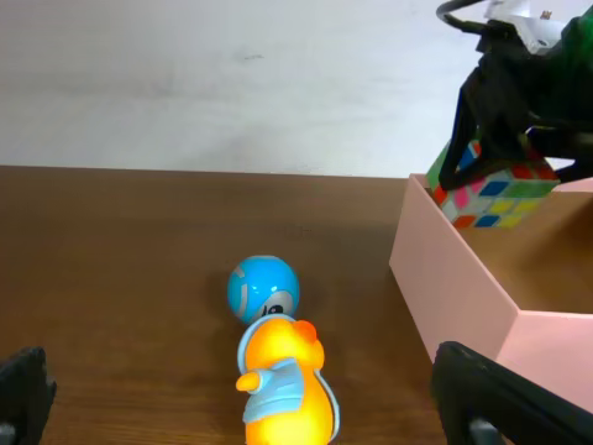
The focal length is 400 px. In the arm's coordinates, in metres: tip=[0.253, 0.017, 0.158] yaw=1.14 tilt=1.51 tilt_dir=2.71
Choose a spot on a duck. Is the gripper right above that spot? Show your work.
Duck: at (292, 412)
Where the gripper would land: below the image
Gap right in the image ≈ 0.028 m
Gap up in the image ≈ 0.076 m
Image right, in the arm's axes = (cos(yaw), sin(yaw)) = (cos(1.14), sin(1.14)) = (0.418, 0.909)
Image up, in the arm's axes = (-sin(yaw), cos(yaw)) = (-0.909, 0.418)
Move = gap right × image right + gap up × image up = 0.028 × (0.418, 0.909) + 0.076 × (-0.909, 0.418) = (-0.057, 0.057) m
New position = tip + move = (0.253, 0.017) + (-0.057, 0.057) = (0.196, 0.074) m
Length of the move = √((-0.057)² + 0.057²) = 0.081 m
Lined up (within 0.02 m)? 0.081 ≥ 0.02, so no
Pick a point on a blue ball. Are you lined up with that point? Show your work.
Blue ball: at (262, 282)
Where the gripper would land: below the image
Gap right in the image ≈ 0.015 m
Gap up in the image ≈ 0.184 m
Image right, in the arm's axes = (cos(yaw), sin(yaw)) = (cos(1.14), sin(1.14)) = (0.418, 0.909)
Image up, in the arm's axes = (-sin(yaw), cos(yaw)) = (-0.909, 0.418)
Move = gap right × image right + gap up × image up = 0.015 × (0.418, 0.909) + 0.184 × (-0.909, 0.418) = (-0.161, 0.091) m
New position = tip + move = (0.253, 0.017) + (-0.161, 0.091) = (0.092, 0.108) m
Length of the move = √((-0.161)² + 0.091²) = 0.185 m
Lined up (within 0.02 m)? 0.185 ≥ 0.02, so no
